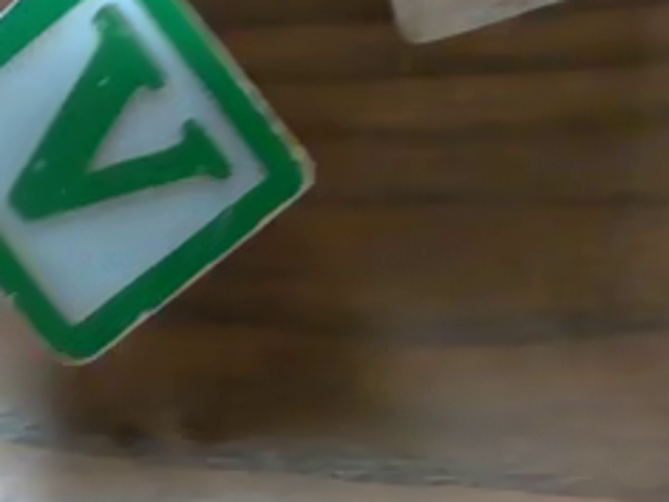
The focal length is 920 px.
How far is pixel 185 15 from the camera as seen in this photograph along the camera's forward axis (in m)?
0.082

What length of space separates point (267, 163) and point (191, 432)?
0.045 meters

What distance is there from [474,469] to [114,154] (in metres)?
0.064

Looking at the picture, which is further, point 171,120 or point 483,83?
point 483,83

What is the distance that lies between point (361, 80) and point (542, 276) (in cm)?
3.2

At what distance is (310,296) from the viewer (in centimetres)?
11.5

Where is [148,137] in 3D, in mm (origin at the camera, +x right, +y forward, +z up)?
(-17, 82, 10)

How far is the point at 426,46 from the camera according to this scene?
0.115m

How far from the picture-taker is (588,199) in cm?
11.9

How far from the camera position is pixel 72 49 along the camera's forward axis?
81mm

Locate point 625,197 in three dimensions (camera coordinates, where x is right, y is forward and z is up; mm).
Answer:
(33, 119, 6)

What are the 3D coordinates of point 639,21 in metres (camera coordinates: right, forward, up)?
(0.034, 0.118, 0.026)

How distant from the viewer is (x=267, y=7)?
0.113 m

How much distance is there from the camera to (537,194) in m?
0.118

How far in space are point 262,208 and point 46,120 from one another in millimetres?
21

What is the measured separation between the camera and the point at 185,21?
82mm

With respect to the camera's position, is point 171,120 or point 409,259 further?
point 409,259

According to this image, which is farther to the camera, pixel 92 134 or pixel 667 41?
pixel 667 41

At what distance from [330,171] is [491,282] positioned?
24 millimetres

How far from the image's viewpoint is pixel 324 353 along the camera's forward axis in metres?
0.116
